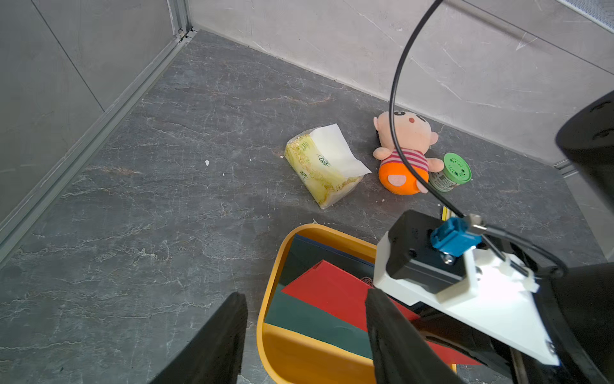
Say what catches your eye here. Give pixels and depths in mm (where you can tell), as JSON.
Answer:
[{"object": "green-lidded jar", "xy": [455, 169], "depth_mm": 451}, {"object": "green envelope", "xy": [308, 318]}, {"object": "plush doll", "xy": [407, 149]}, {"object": "yellow tissue pack", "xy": [321, 166], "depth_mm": 363}]

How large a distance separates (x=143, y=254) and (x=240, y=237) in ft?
0.402

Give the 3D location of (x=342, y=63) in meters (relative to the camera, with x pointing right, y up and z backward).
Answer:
(0.092, 0.286, -0.551)

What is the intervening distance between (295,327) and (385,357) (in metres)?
0.229

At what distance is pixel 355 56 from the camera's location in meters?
0.534

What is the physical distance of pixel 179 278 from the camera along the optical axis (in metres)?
0.280

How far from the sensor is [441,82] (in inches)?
21.75

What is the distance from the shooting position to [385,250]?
0.130 metres

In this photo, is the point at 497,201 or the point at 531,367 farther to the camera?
the point at 497,201

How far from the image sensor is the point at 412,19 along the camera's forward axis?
18.21 inches

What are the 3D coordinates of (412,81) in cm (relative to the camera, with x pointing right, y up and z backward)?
(27.7, 24.8, -56.2)

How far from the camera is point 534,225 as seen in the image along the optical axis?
51.2cm

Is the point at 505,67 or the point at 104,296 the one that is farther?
the point at 505,67

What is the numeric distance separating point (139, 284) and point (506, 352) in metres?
0.356

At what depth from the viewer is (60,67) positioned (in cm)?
31.5

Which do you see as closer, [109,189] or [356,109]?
[109,189]

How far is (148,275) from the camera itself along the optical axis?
27.3 centimetres

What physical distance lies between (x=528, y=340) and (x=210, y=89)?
515 mm
